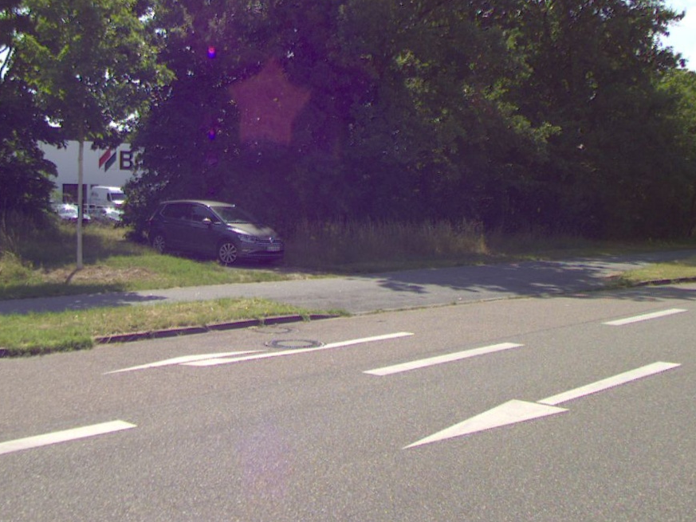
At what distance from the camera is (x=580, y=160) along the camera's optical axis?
122ft

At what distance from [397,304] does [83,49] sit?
7835mm

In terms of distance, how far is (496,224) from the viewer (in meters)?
36.5

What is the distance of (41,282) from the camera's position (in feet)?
46.6

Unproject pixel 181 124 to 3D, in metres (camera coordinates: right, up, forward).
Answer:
(-6.02, 4.75, 28.05)

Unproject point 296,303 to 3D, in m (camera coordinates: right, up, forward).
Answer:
(-0.92, -0.70, 13.81)

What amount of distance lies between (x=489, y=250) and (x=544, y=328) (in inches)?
651

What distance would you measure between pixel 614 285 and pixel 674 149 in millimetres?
22877

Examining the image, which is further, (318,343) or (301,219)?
(301,219)

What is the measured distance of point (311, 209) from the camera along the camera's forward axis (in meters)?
26.4

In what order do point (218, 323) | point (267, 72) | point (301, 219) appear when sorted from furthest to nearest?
point (267, 72) > point (301, 219) > point (218, 323)

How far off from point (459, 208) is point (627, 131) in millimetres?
7909

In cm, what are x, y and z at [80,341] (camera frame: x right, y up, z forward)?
(-322, -95, 925)

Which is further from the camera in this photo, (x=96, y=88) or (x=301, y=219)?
(x=301, y=219)

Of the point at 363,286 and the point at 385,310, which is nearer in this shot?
the point at 385,310

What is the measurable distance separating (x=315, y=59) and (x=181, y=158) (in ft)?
19.8

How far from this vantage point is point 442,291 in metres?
17.0

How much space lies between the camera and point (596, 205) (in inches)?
1517

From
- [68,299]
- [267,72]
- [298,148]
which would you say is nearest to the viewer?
[68,299]

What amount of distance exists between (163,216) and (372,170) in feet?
31.4

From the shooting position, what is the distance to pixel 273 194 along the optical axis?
2649cm

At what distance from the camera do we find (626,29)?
3758cm

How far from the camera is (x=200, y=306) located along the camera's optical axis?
12.0m
